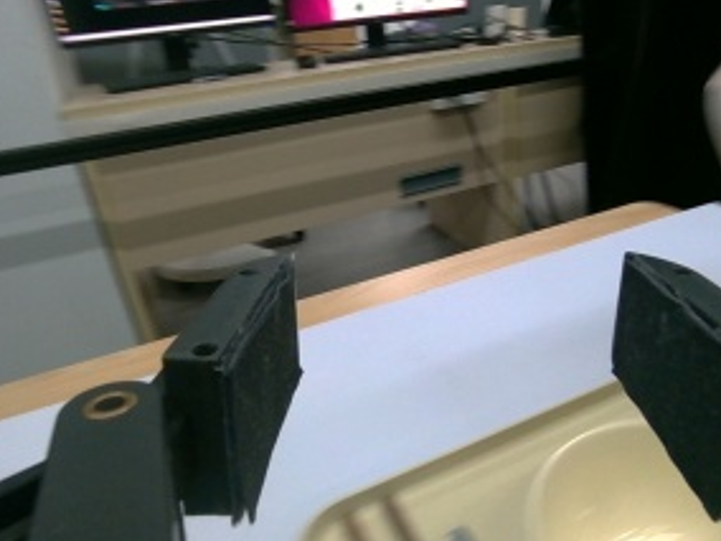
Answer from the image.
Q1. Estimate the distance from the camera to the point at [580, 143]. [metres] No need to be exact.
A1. ~1.8 m.

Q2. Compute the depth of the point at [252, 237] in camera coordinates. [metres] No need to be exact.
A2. ~1.6 m.

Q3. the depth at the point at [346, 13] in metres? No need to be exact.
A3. ~1.8 m.

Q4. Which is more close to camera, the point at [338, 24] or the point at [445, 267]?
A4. The point at [445, 267].

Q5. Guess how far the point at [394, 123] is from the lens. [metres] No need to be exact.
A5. ~1.6 m.

